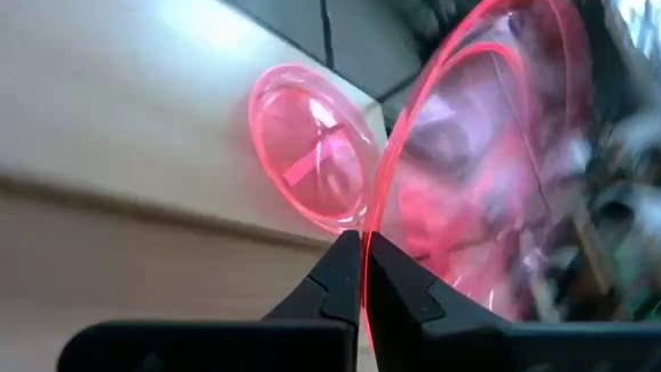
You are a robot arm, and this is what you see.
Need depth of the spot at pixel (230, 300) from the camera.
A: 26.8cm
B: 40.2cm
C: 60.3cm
A
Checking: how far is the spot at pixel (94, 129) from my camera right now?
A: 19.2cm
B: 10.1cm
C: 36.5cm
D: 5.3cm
A
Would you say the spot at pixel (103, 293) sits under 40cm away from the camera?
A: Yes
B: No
A
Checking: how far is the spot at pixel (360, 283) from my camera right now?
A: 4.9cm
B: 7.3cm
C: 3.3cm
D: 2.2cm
B
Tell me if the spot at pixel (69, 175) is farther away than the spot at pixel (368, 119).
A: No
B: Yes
A
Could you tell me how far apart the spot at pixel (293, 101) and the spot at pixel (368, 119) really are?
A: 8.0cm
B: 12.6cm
B
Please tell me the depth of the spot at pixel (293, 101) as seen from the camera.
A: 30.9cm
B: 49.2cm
A
